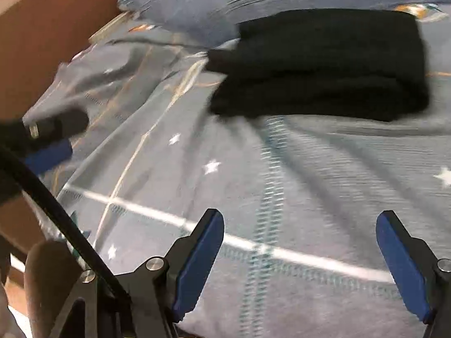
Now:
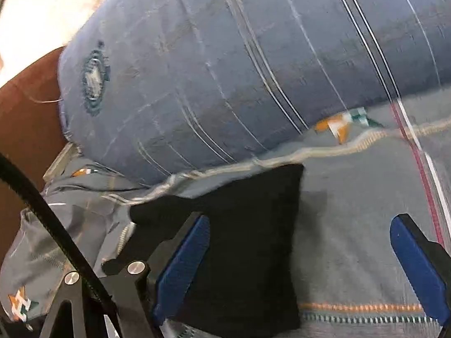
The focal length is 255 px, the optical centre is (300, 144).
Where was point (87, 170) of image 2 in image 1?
[149, 27]
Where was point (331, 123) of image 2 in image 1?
[410, 7]
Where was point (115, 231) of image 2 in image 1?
[173, 78]
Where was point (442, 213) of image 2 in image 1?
out of view
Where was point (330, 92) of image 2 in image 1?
out of view
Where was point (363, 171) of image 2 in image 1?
[443, 28]
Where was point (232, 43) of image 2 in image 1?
out of view
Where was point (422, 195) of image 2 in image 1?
out of view
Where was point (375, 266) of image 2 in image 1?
out of view
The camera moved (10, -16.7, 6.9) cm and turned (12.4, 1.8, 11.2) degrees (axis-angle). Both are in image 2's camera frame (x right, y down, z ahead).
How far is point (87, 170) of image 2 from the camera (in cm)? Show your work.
Match in image 1: (149, 27)
Lens distortion: too large to triangulate
Depth ~ 47.1 cm
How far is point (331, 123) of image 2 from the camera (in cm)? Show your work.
Match in image 1: (410, 7)
Lens distortion: too large to triangulate
Depth ~ 37.7 cm
